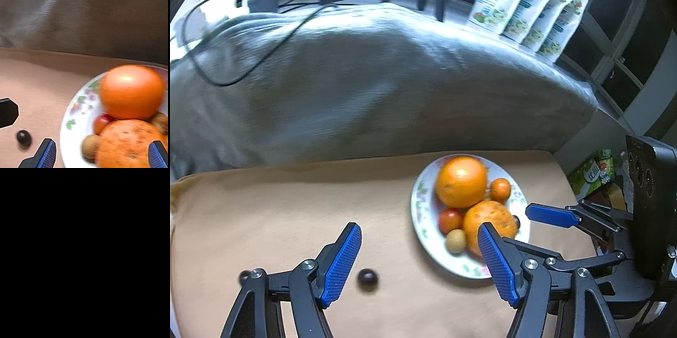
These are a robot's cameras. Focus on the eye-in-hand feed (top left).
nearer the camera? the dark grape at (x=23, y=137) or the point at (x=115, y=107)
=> point at (x=115, y=107)
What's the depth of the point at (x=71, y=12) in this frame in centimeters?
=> 21.1
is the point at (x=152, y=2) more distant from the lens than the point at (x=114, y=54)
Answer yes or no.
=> No
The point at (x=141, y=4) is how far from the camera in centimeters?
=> 17.2
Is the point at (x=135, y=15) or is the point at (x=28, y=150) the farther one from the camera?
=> point at (x=28, y=150)
